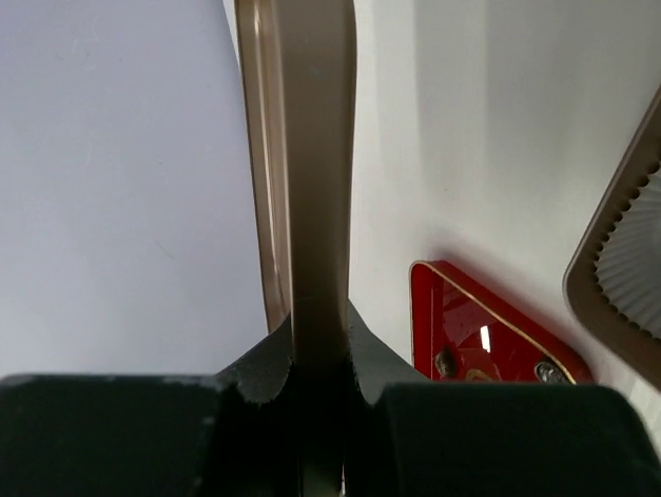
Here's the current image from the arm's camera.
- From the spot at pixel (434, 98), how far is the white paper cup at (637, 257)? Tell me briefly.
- About 0.158 metres apart.
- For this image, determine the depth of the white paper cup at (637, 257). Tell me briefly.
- About 0.169 metres from the camera.
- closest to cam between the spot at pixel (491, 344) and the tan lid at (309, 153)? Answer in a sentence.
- The tan lid at (309, 153) is closest.
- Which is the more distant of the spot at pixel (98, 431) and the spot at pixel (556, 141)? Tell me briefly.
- Looks like the spot at pixel (556, 141).
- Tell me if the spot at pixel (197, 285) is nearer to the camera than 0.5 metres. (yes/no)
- no
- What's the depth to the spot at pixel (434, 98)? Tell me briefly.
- Approximately 0.273 metres.
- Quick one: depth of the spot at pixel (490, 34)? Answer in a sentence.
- The camera is 0.215 metres from the spot at pixel (490, 34).
